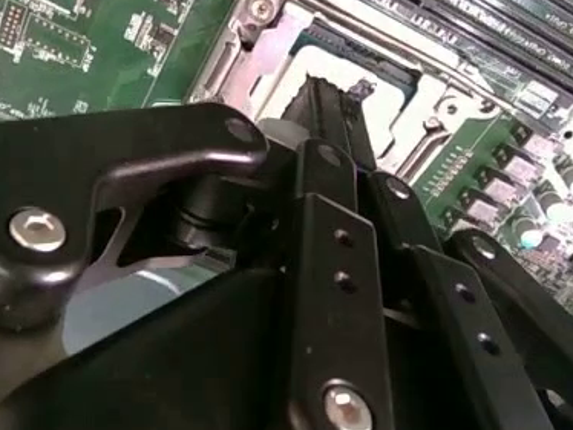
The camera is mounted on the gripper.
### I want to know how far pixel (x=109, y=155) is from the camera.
8.9 cm

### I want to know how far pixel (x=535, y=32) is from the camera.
18.2 cm

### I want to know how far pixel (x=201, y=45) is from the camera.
18.9 cm

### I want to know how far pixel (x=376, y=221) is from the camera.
11.5 cm

